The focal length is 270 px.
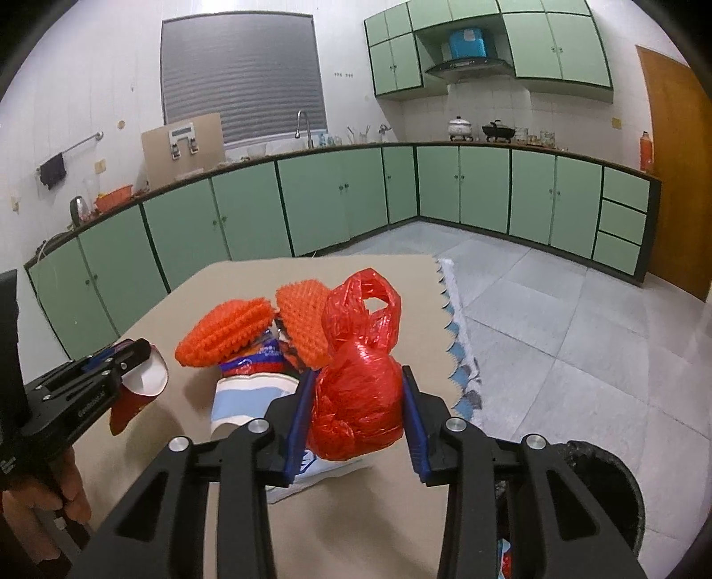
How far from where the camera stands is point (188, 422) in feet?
0.724

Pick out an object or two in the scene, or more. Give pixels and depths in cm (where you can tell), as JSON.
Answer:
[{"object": "black-lined trash bin", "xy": [610, 486]}, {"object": "blue-and-white paper cup", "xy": [249, 397], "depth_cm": 19.6}, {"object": "knotted red plastic bag", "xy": [356, 392], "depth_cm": 10.4}]

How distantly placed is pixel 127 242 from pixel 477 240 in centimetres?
243.7

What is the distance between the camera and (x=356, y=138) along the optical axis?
7.859ft

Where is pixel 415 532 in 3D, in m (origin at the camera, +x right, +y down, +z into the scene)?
(0.037, 0.148, 0.127)

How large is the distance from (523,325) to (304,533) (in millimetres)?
1213

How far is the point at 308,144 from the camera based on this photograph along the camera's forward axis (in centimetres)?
209.0

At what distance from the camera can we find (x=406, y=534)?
127 millimetres

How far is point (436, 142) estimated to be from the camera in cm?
205.2

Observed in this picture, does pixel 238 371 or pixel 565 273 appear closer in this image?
pixel 238 371

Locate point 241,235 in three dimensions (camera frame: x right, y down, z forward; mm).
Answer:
(-724, -423, 1574)

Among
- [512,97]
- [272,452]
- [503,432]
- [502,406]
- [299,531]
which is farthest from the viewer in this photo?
[512,97]

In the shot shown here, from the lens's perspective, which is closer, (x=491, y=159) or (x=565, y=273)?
(x=565, y=273)

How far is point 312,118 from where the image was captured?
80.84 inches

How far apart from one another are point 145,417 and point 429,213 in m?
2.618

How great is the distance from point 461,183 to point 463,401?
2288mm

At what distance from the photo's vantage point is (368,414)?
0.333 feet

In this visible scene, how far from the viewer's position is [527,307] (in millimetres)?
1164
